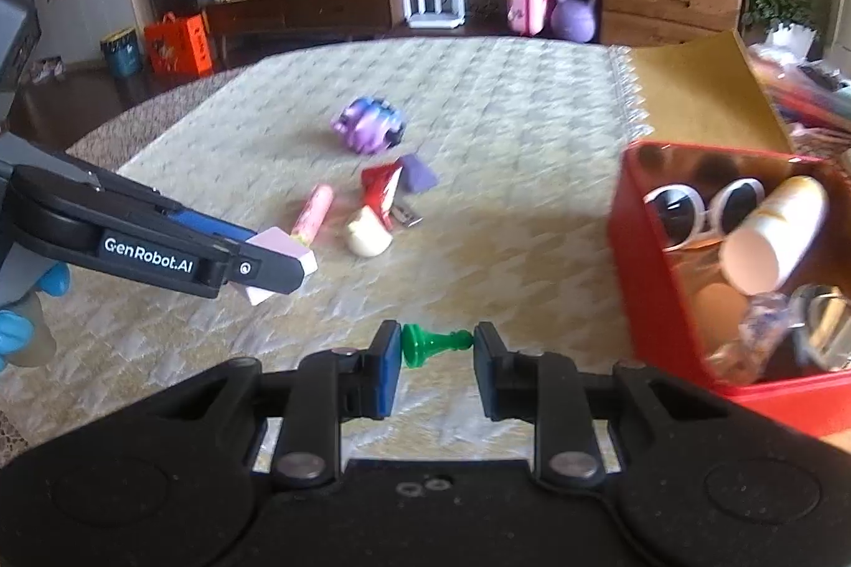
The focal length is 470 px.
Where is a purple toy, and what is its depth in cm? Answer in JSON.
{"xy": [371, 126], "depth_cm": 37.7}
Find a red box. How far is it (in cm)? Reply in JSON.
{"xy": [810, 407], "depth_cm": 14.3}
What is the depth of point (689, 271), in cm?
27.2
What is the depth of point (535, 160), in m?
0.383
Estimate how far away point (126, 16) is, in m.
2.356
